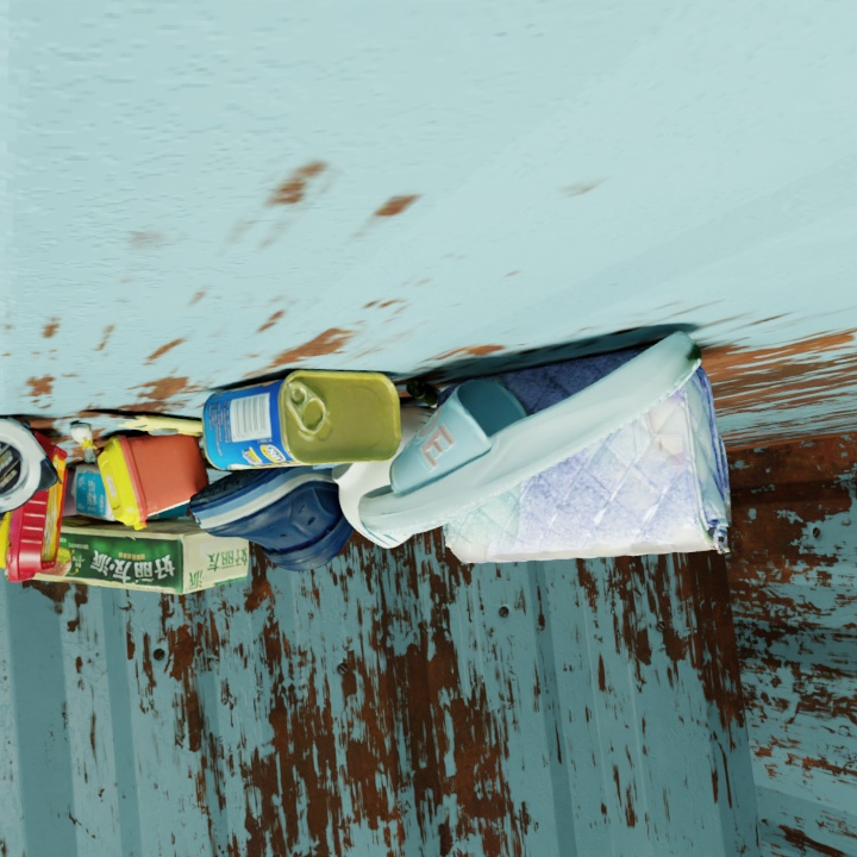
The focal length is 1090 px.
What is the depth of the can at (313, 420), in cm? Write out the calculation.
Endpoints: (203, 425), (400, 413)
Real size ≈ 12.6 cm
Size in pixels = √((400 − 203)² + (425 − 413)²) = 197 px
Distance = focal length × real size / size in pixels = 1090 × 12.6 / 197 = 69.7 cm
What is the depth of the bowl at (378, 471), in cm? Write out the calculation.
Endpoints: (408, 405), (384, 548)
Real size ≈ 11.6 cm
Size in pixels = √((408 − 384)² + (548 − 405)²) = 145 px
Distance = focal length × real size / size in pixels = 1090 × 11.6 / 145 = 87.2 cm
